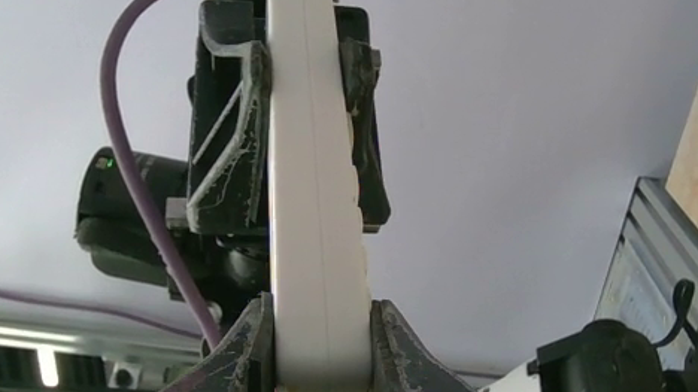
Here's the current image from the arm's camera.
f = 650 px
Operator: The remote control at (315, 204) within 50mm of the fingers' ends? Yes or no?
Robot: yes
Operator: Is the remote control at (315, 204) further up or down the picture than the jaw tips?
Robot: up
